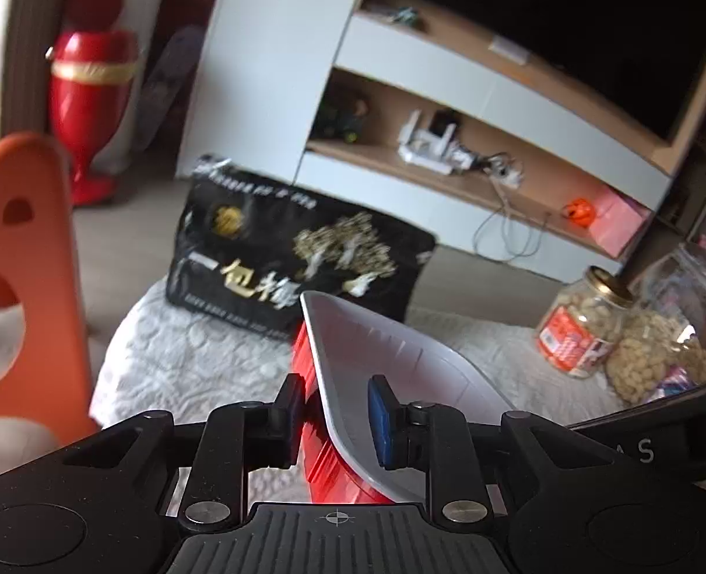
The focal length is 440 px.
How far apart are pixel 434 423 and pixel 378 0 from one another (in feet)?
5.52

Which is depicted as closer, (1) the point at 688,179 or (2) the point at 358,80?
(2) the point at 358,80

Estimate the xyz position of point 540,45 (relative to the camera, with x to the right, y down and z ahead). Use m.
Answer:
(0.783, -0.985, 1.476)

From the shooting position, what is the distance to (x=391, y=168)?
166.9cm

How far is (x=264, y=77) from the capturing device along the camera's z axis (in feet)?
4.51

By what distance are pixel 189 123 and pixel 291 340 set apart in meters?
1.31

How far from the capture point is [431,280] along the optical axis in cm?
160.2

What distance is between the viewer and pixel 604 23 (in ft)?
4.58

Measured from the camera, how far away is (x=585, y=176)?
203.1 cm

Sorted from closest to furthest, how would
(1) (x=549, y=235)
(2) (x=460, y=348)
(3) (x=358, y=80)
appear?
(2) (x=460, y=348), (3) (x=358, y=80), (1) (x=549, y=235)

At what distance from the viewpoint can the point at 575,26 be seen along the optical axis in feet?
4.64

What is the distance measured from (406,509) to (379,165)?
1667mm

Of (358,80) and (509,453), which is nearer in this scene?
(509,453)

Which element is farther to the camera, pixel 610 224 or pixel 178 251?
pixel 610 224

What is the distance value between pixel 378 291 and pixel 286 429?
1.090 ft

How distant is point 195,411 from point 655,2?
2289mm

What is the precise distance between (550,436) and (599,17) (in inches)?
79.87

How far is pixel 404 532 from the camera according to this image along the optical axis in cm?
5.7

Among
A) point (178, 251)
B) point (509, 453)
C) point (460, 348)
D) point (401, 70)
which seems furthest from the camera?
point (401, 70)

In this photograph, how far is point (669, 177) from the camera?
5.739 feet

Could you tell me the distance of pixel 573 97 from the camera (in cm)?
165.8

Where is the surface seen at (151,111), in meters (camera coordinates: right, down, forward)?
(-0.812, -0.714, 1.536)

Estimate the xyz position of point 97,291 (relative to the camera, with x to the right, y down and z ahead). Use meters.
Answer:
(-0.637, 0.013, 0.959)
